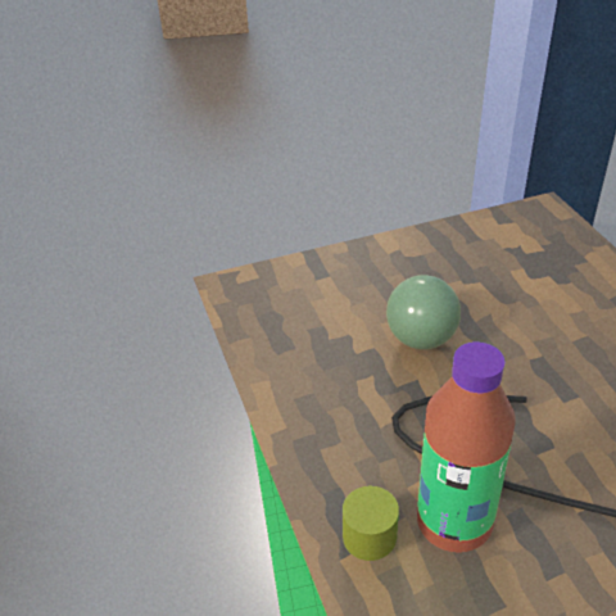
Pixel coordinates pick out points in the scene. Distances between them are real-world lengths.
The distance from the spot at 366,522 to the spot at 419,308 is 7.9 inches.
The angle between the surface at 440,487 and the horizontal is 90°.
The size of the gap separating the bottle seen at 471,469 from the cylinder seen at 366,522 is 0.7 inches.
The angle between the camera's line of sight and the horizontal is 41°.
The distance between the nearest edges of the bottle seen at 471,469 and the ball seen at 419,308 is 5.1 inches.
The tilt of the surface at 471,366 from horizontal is 0°.
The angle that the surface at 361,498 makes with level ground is 0°.
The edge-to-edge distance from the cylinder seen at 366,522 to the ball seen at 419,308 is 6.3 inches.
